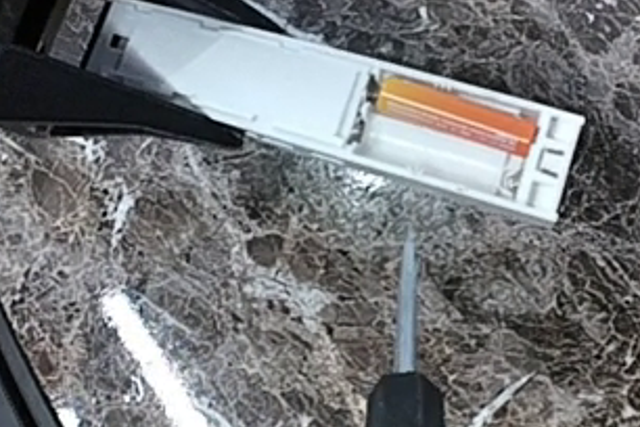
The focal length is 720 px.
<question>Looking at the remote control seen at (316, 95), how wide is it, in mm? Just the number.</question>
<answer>29</answer>
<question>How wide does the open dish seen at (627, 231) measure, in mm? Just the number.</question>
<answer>Open dish not found.</answer>
